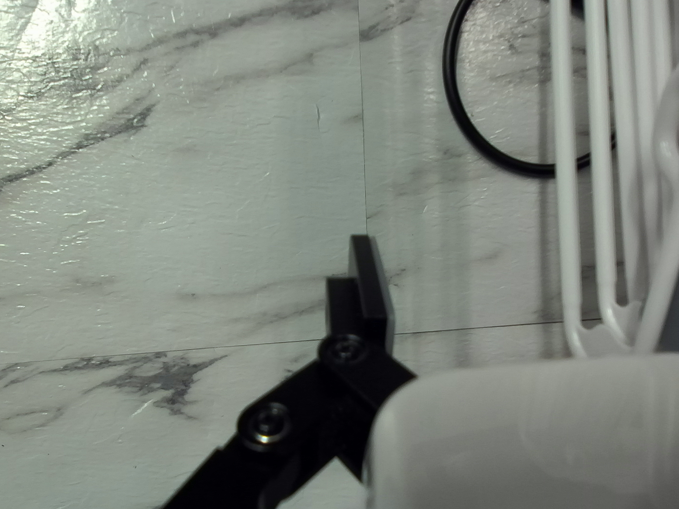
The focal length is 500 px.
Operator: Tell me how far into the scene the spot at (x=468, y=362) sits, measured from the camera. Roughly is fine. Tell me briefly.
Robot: I'd estimate 0.39 m.
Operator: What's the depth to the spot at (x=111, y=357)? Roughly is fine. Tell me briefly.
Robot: About 0.35 m.
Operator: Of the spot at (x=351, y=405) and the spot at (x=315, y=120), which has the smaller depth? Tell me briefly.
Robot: Should be the spot at (x=351, y=405).
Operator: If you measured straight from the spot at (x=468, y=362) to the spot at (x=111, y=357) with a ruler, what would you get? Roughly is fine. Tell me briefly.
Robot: Close to 0.27 m.
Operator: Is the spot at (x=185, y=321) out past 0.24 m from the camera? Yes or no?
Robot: yes
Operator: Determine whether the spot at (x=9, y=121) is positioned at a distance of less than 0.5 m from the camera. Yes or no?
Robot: yes
